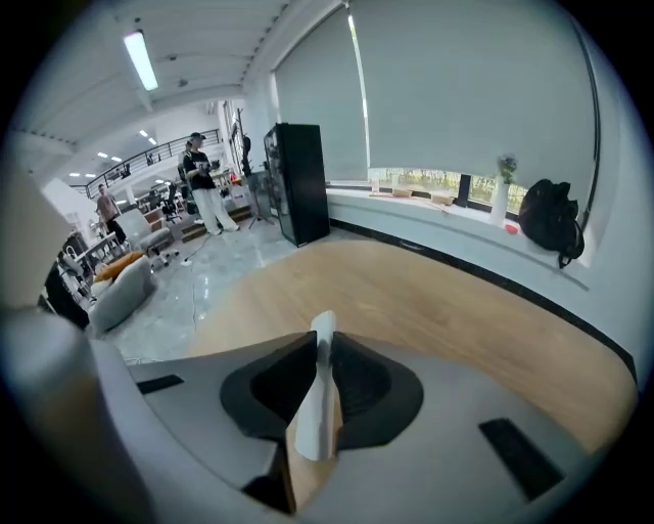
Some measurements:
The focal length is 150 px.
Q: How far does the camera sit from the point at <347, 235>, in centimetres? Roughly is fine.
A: 155
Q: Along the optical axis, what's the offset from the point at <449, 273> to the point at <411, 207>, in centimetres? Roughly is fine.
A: 72
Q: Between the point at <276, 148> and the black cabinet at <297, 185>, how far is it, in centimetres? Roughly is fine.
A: 35
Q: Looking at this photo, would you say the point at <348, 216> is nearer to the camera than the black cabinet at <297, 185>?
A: No
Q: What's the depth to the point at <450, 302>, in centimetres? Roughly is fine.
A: 21
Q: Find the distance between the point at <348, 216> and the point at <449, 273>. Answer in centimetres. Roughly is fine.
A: 135
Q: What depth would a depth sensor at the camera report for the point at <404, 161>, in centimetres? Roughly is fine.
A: 103
